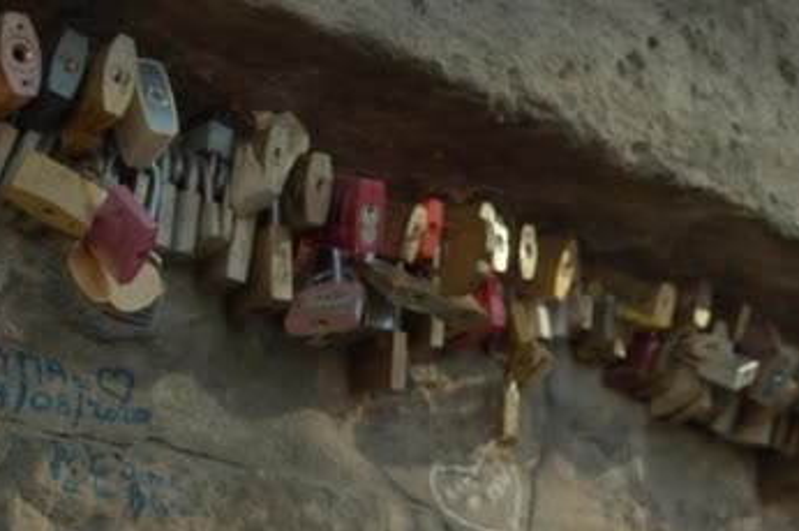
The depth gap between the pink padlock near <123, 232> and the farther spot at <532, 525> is 0.7 ft.
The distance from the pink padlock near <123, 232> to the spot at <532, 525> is 1.1 ft.
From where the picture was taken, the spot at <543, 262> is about 4.7 ft away.
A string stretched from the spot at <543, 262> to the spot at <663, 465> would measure 0.5 ft.
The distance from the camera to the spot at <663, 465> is 5.0 ft.
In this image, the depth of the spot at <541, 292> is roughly 4.7 ft.
